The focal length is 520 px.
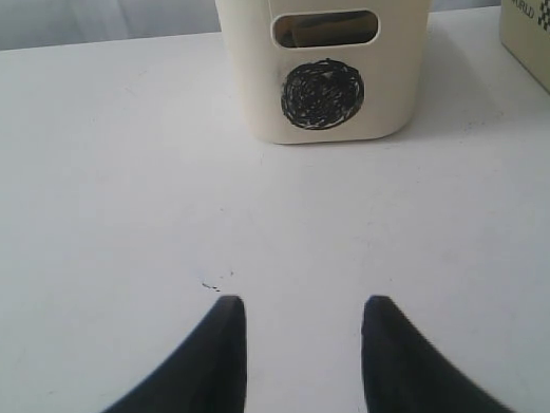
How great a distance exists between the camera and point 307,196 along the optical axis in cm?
36.9

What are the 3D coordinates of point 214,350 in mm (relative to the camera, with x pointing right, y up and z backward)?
(-12, -28, -104)

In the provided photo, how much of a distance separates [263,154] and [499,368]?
24.2cm

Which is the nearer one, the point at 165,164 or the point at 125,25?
the point at 165,164

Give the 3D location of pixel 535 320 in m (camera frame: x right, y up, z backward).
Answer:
(0.134, -0.058, -0.264)

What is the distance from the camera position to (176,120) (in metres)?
0.486

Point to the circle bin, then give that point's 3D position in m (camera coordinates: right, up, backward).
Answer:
[320, 69], at (0.032, 0.096, -0.360)

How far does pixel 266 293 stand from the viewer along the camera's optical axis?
29.8cm

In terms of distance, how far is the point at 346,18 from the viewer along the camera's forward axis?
0.362 meters

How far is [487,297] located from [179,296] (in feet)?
0.560

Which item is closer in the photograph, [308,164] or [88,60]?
[308,164]

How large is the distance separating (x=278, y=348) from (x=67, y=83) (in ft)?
1.452

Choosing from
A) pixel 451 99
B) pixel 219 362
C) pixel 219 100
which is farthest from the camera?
pixel 219 100

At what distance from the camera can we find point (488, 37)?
57.1 cm

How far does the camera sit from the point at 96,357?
0.274 metres

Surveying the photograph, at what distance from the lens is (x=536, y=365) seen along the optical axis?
0.801 feet

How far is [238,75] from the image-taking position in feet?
1.273

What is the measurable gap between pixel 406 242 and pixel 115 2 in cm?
53.9
